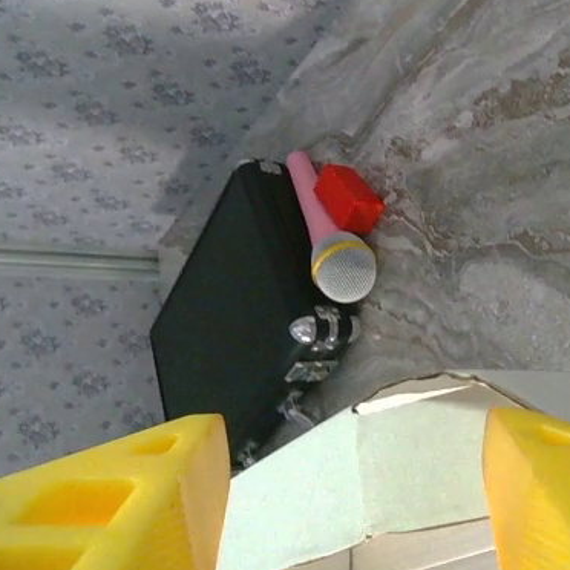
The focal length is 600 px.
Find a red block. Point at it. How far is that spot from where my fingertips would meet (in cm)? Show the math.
Where the fingertips would meet: pixel (356, 440), depth ≈ 9.3 cm
Red block: pixel (353, 204), depth ≈ 47.8 cm
Forward = object depth - fingertip depth = 47.8 - 9.3 = 38.5 cm
Right of the fingertips ≈ 0.2 cm
Down from the fingertips ≈ -4.3 cm
Straight-line distance = √(forward² + right² + down²) = √(38.5² + 0.2² + (-4.3)²) = 38.7 cm
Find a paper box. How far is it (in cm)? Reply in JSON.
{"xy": [373, 497], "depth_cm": 11.4}
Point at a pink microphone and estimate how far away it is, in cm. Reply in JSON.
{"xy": [342, 259], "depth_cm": 46.3}
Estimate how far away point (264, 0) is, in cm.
56.5
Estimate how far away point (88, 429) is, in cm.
79.0
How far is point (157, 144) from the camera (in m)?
0.719
